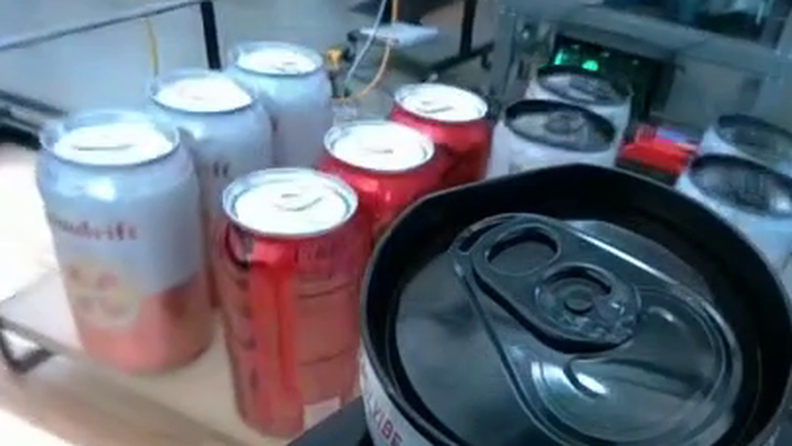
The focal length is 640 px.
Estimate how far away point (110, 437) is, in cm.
35.8
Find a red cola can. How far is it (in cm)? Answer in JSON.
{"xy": [296, 231], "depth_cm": 25.0}
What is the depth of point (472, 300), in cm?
8.3
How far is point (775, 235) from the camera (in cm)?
25.2
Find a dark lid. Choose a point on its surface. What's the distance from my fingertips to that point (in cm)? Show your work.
Where the fingertips would meet: pixel (553, 419), depth ≈ 10.9 cm
Dark lid: pixel (548, 122), depth ≈ 29.1 cm
Forward = object depth - fingertip depth = 29.1 - 10.9 = 18.2 cm
Right of the fingertips ≈ 1.5 cm
Down from the fingertips ≈ -10.5 cm
Total distance = sqrt(forward^2 + right^2 + down^2) = sqrt(18.2^2 + 1.5^2 + (-10.5)^2) = 21.1 cm
